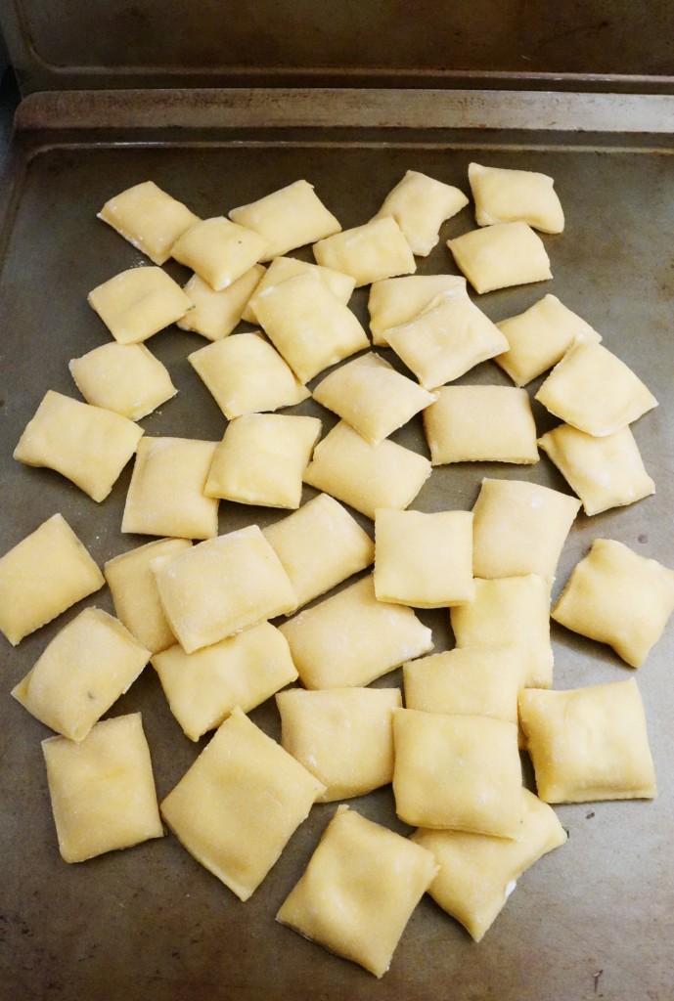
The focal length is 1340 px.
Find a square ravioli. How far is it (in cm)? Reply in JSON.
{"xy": [240, 804], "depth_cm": 39.3}
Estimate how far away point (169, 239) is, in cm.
50.1
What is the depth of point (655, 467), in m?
0.463
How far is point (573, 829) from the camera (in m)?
0.401
